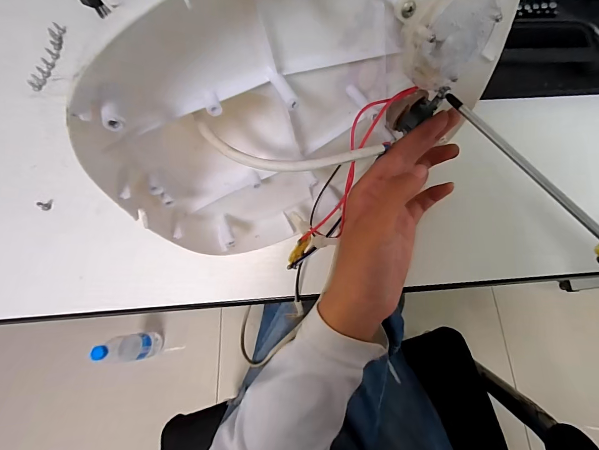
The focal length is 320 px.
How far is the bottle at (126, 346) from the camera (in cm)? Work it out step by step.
Endpoints: (88, 354), (164, 343)
Actual span ≈ 19.2 cm
Span in pixels = √((164 - 88)² + (354 - 343)²) = 77 px
Distance from the camera = focal length × actual span / span in pixels = 320 × 19.2 / 77 = 79.8 cm
